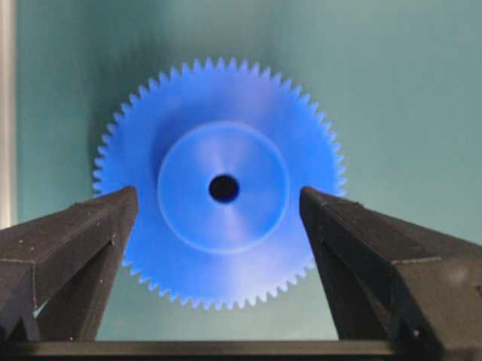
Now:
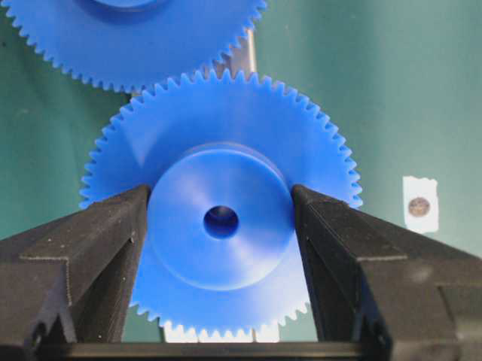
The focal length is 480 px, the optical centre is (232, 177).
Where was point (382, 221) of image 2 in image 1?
on the gripper
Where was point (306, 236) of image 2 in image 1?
on the gripper
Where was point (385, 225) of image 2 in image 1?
on the gripper
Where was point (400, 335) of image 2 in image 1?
on the gripper
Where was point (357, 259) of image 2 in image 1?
on the gripper
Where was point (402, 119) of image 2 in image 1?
[181, 30]
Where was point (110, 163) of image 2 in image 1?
moved
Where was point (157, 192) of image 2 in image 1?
moved
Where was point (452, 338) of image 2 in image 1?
on the gripper
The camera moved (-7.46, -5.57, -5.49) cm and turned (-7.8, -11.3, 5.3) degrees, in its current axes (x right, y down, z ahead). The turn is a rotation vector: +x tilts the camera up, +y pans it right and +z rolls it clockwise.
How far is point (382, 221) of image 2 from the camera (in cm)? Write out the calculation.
Same point in image 1: it moves with the camera, so can't triangulate
Estimated depth ≈ 12.3 cm
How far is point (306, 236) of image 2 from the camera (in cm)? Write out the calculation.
Same point in image 1: it moves with the camera, so can't triangulate
Estimated depth ≈ 13.7 cm
